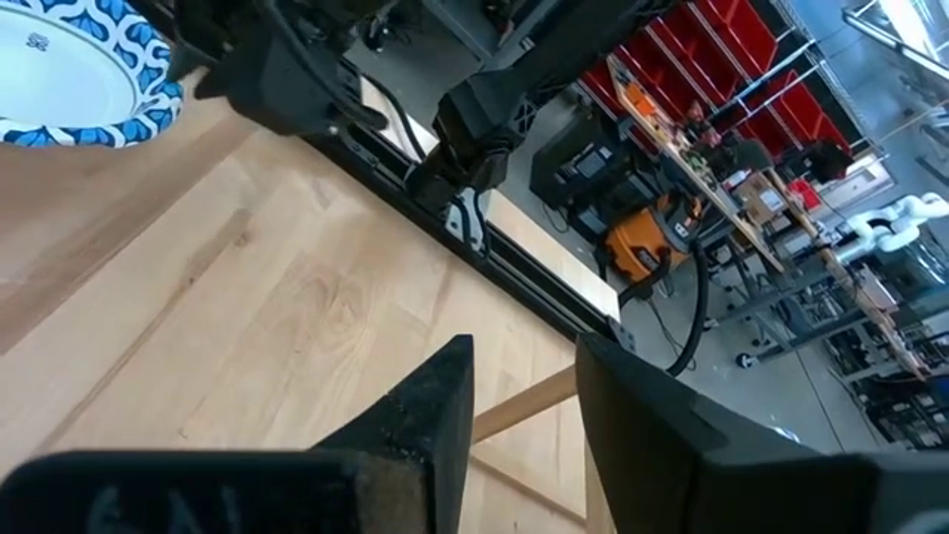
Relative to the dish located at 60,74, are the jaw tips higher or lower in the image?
lower
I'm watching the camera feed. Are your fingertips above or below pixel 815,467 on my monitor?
above
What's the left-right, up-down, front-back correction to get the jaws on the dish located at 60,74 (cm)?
left by 31.2 / up by 6.7 / forward by 27.6
